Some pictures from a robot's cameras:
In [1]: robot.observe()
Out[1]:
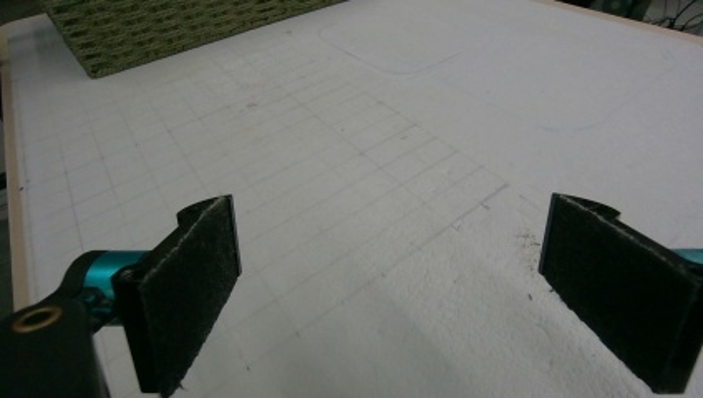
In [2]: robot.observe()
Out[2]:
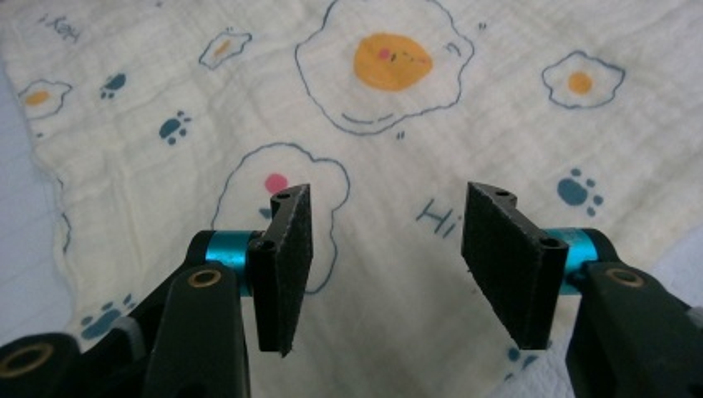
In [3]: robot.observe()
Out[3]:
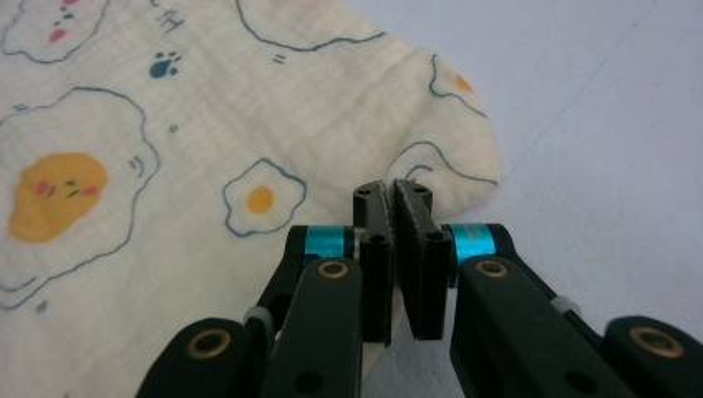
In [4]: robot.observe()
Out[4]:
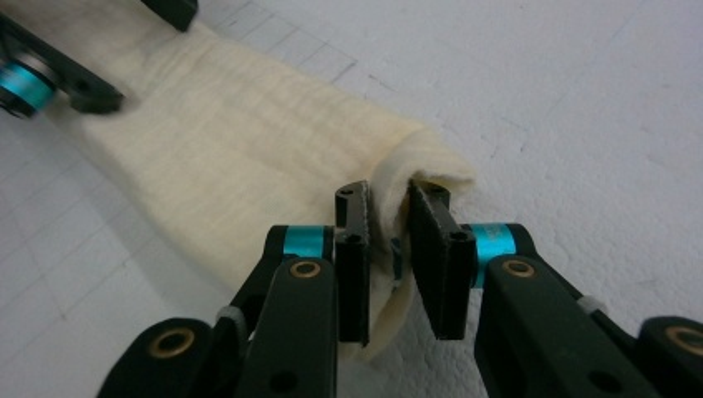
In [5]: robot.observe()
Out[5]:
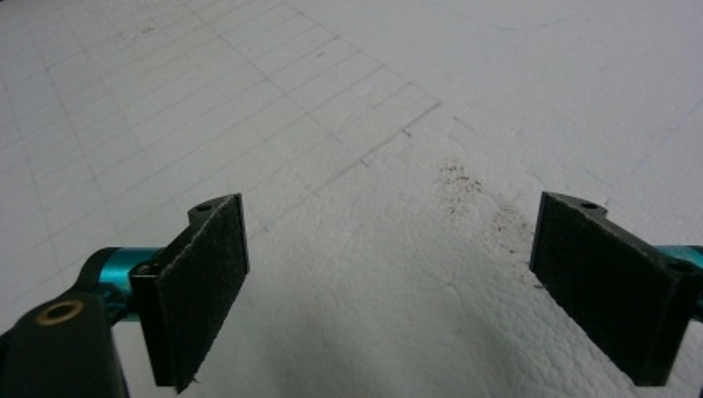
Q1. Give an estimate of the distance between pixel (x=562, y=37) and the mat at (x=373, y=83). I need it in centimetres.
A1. ~9.8 cm

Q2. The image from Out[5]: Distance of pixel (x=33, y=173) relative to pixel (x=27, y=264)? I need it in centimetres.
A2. ~5.5 cm

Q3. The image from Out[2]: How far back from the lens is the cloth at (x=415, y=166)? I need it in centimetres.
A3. ~13.8 cm

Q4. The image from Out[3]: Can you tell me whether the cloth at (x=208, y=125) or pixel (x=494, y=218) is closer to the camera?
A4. Pixel (x=494, y=218)

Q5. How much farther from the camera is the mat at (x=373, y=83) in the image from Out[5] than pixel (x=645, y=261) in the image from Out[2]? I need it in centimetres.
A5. 6.5 cm

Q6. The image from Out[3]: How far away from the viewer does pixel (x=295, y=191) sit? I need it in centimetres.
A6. ~11.5 cm

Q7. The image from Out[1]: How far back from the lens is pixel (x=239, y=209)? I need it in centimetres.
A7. ~21.2 cm

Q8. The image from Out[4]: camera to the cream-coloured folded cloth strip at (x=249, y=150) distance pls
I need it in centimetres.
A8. ~13.4 cm

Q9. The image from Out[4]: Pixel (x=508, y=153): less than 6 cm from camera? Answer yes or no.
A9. No

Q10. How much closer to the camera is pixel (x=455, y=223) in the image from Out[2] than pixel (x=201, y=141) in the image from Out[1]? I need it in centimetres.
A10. 13.7 cm

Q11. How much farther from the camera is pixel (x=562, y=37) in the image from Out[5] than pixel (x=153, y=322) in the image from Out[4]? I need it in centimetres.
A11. 6.6 cm

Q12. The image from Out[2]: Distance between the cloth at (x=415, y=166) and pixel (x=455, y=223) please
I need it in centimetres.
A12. ~2.7 cm

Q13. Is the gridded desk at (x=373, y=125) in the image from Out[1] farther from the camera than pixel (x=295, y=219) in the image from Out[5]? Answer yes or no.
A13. Yes

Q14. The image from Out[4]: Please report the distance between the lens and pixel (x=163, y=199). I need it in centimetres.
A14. ~12.3 cm

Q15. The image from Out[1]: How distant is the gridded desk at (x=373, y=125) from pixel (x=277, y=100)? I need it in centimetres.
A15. ~8.7 cm

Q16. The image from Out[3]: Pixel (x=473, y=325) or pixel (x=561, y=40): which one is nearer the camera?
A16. Pixel (x=473, y=325)

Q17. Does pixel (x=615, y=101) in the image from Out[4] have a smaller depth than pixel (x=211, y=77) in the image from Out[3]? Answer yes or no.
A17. Yes

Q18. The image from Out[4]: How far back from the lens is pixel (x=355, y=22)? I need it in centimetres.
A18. ~16.8 cm

